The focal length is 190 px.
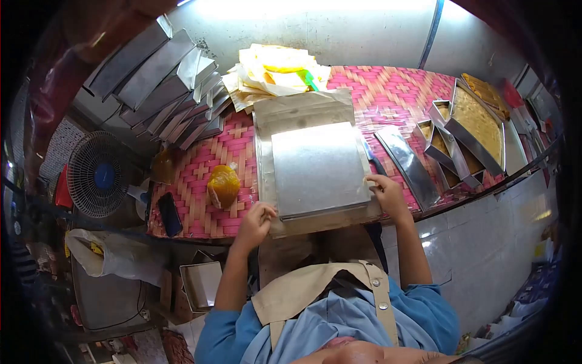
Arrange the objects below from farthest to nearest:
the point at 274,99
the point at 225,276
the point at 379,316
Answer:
the point at 274,99
the point at 225,276
the point at 379,316

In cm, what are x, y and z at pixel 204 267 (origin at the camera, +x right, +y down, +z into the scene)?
(-38.5, 40.5, 73.2)

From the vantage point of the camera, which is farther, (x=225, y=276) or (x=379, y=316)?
(x=225, y=276)

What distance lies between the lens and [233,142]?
23.17 inches

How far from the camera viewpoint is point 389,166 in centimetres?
47.7

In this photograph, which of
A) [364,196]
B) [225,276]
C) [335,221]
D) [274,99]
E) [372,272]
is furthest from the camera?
[274,99]

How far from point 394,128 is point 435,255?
1.051 m

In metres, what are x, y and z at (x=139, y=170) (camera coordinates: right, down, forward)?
(-1.107, -0.071, 1.063)

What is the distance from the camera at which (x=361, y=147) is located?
509mm

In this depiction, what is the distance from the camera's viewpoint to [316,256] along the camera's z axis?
21.05 inches

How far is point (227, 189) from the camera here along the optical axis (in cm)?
47.4

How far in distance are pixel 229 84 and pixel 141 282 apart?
1.522 metres

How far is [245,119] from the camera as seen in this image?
1.985 ft

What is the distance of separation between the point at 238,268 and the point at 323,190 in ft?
0.871

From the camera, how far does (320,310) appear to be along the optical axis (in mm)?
218

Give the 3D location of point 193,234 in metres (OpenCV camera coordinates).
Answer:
(-0.287, 0.166, 0.503)

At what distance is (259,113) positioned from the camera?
529 millimetres

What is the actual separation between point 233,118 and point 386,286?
0.654m

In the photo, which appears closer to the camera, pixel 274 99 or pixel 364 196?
pixel 364 196

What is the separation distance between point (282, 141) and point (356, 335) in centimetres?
45.4

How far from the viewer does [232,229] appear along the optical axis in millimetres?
487

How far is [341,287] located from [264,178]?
0.349 metres
